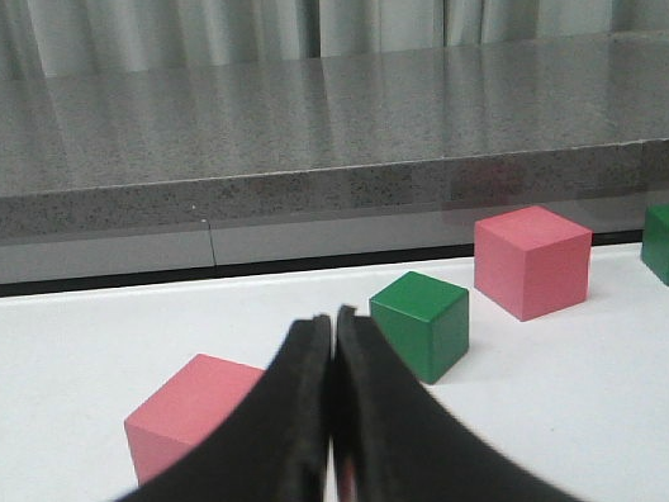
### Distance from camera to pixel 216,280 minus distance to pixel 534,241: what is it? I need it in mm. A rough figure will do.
112 millimeters

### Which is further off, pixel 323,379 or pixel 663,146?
pixel 663,146

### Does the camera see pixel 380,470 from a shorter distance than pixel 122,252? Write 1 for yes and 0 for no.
1

